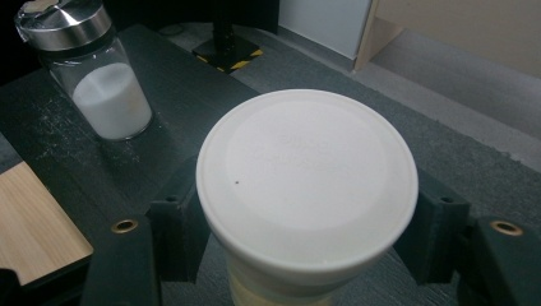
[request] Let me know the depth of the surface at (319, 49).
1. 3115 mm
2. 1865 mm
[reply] 2.
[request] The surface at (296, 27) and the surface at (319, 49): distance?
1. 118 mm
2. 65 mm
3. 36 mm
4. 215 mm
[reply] 4.
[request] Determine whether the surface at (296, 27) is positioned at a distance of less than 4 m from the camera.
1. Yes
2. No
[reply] 1.
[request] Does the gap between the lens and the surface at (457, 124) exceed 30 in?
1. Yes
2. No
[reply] 1.
